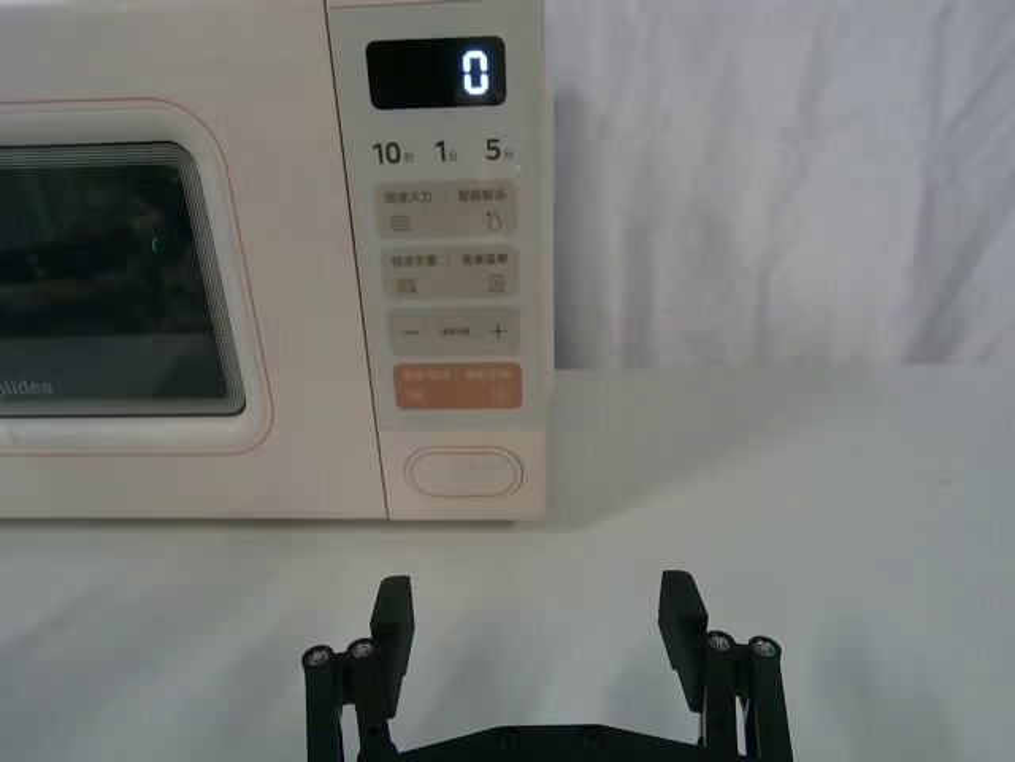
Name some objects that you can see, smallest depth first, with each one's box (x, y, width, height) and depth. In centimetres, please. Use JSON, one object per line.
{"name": "white microwave oven", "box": [0, 0, 552, 519], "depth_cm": 26.7}
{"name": "white curtain", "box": [547, 0, 468, 367], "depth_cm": 55.0}

